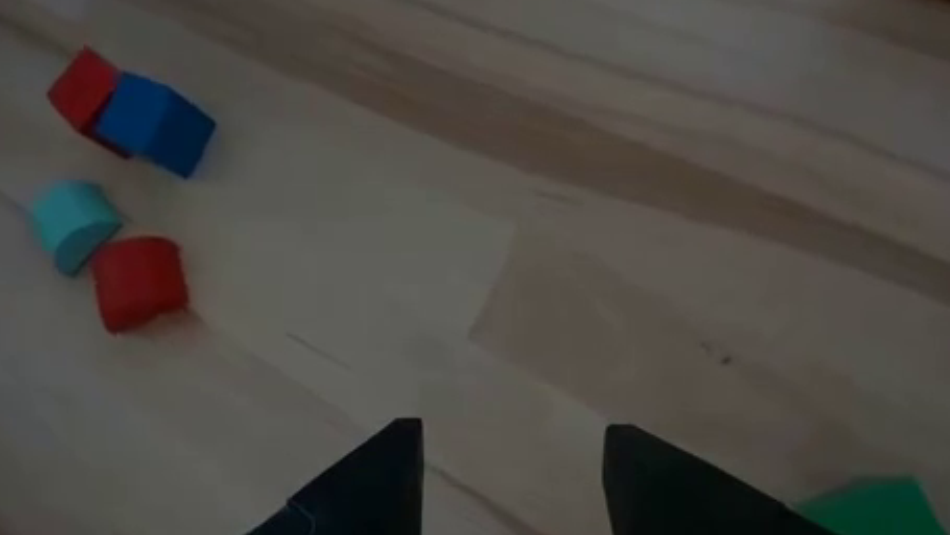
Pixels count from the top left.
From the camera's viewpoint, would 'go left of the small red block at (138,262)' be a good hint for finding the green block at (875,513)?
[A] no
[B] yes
[A] no
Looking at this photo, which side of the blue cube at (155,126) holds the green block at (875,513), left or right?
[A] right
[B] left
[A] right
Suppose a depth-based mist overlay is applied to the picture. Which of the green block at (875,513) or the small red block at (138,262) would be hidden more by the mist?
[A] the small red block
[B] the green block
[A] the small red block
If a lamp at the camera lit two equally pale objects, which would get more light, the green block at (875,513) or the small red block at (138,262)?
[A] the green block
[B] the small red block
[A] the green block
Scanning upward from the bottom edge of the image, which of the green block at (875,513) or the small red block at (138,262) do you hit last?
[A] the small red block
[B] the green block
[A] the small red block
